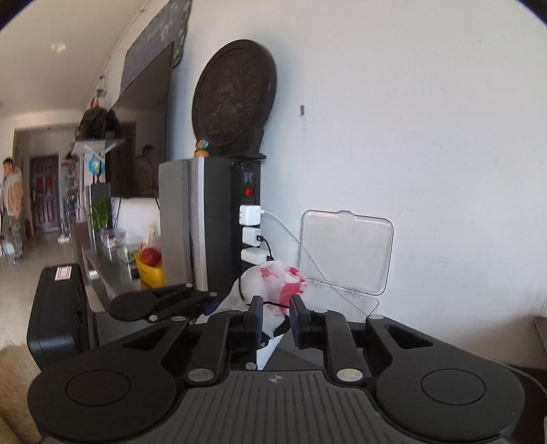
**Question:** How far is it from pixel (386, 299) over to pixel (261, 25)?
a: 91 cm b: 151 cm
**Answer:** a: 91 cm

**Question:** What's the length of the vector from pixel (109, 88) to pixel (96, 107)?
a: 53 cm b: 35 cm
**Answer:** b: 35 cm

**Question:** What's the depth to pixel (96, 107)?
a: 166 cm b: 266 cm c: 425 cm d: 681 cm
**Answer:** a: 166 cm

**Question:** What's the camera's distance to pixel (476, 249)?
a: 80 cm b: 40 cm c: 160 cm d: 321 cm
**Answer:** b: 40 cm

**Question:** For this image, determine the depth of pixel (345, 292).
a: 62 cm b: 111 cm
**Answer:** a: 62 cm

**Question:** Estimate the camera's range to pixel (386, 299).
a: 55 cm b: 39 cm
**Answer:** a: 55 cm

